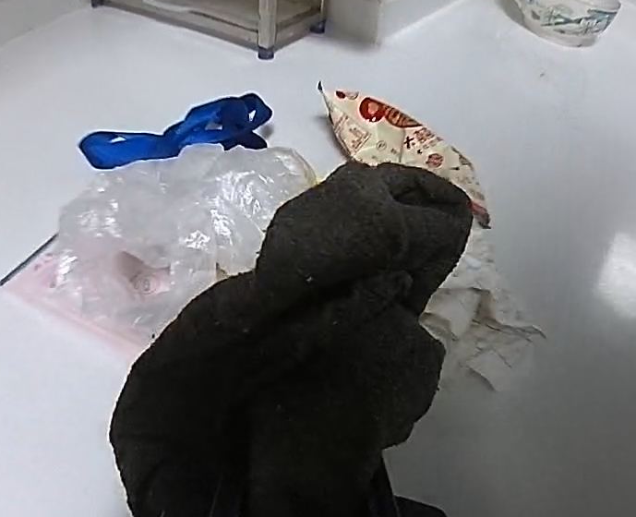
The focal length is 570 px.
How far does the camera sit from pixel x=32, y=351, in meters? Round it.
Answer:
0.22 m.
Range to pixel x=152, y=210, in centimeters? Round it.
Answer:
The camera is 21 cm from pixel x=152, y=210.
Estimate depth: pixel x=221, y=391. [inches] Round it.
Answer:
4 in, roughly.
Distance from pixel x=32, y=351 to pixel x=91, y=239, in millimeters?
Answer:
Straight line: 74 mm.
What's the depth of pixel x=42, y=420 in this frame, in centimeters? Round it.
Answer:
20 cm.
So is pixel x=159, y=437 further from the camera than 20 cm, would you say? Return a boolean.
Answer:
False
